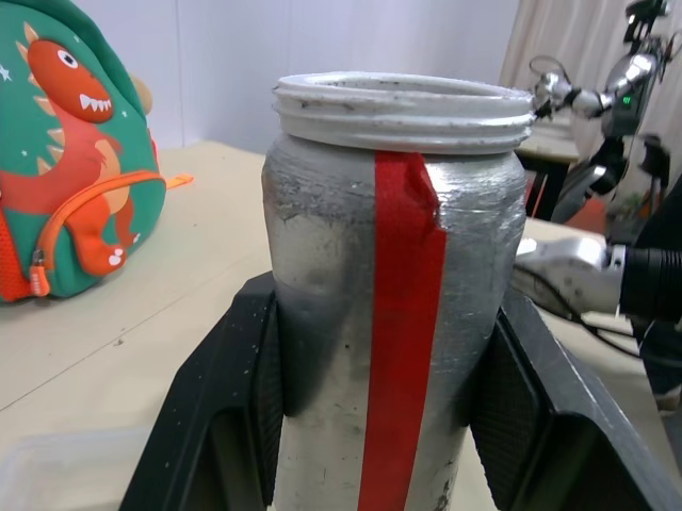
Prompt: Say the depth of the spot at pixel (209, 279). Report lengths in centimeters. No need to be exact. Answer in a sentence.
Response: Along the camera's viewing axis, the spot at pixel (209, 279) is 42 cm out.

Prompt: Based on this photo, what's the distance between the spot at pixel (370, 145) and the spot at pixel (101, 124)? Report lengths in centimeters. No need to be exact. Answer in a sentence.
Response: The estimated distance from the spot at pixel (101, 124) to the spot at pixel (370, 145) is 38 cm.

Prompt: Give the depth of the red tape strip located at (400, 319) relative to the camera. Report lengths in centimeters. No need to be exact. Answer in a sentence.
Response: The red tape strip located at (400, 319) is at a depth of 6 cm.

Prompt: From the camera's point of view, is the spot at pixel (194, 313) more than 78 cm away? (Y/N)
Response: N.

